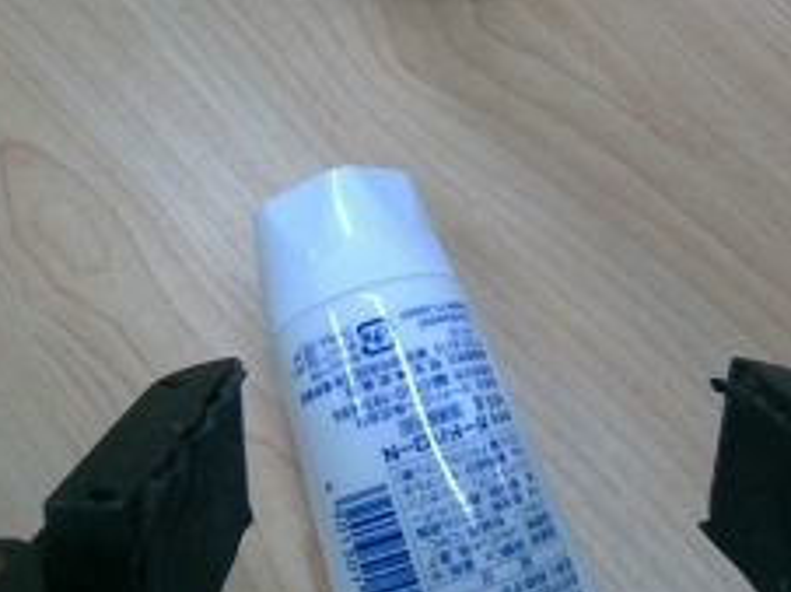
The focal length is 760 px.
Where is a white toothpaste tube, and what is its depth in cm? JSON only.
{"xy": [435, 485], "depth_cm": 12.8}
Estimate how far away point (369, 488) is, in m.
0.129
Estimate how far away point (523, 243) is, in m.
0.182
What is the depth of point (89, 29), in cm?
20.0
